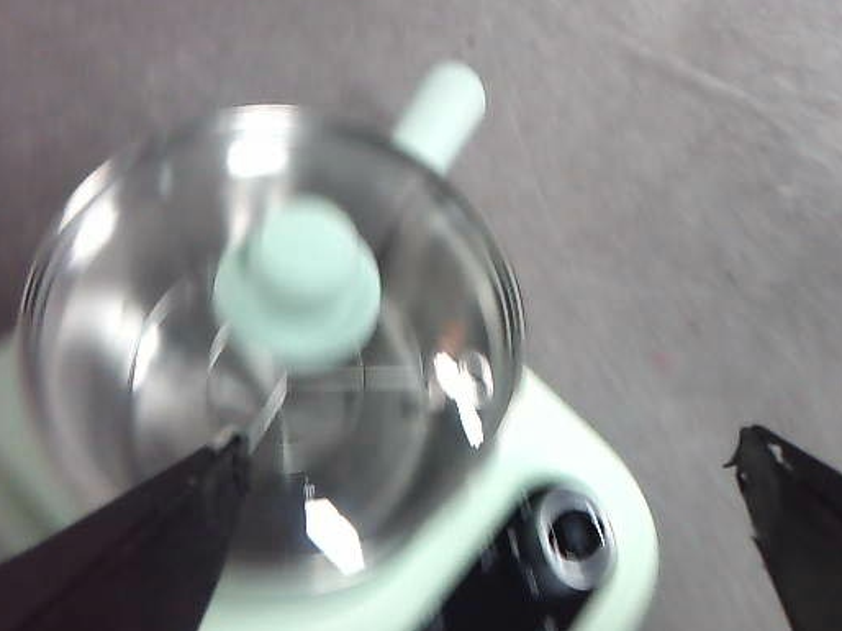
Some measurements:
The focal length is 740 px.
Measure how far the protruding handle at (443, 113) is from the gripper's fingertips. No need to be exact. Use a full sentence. The separation between the fingertips and the protruding handle at (443, 113) measures 0.24 m.
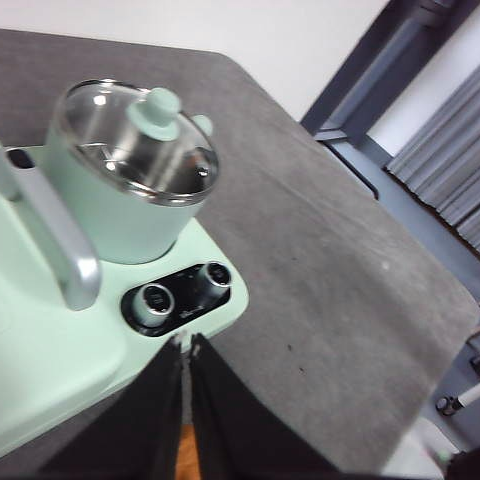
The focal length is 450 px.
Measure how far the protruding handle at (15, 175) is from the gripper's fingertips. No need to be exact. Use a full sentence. The separation between the fingertips and the protruding handle at (15, 175) measures 0.26 m.
